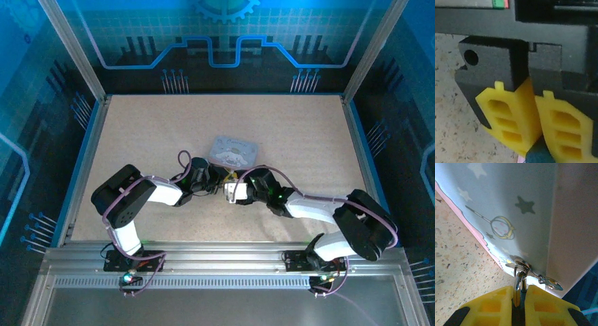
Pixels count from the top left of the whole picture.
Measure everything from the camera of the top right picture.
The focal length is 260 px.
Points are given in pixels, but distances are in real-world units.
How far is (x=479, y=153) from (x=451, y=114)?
0.03 metres

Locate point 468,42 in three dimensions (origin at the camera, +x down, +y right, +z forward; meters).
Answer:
(-0.013, -0.017, 0.090)

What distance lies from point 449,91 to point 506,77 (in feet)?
0.26

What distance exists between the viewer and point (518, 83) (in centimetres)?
9.2

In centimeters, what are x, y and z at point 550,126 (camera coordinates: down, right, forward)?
(1.7, 1.3, 9.7)

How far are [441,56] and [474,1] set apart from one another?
0.09 m

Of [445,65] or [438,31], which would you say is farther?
[445,65]

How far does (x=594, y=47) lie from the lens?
0.07 m

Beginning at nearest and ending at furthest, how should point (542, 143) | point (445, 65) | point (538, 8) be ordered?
point (538, 8), point (542, 143), point (445, 65)

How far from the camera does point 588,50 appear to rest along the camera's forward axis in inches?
2.68

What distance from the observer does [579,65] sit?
0.232ft

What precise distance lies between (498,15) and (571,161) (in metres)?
0.07

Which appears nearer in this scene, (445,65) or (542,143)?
(542,143)

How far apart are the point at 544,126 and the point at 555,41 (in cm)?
4.0

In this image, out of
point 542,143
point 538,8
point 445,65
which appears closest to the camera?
point 538,8

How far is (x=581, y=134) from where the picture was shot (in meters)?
0.09

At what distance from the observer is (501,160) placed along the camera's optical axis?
0.568 ft

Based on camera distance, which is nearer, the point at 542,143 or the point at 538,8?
the point at 538,8

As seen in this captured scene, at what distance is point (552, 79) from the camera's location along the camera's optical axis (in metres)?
0.08

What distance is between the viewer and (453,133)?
0.506ft

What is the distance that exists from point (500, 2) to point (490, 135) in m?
0.12

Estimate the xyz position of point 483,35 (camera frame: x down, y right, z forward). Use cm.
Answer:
(-1.4, -1.0, 8.0)

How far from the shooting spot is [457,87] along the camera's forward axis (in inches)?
6.46
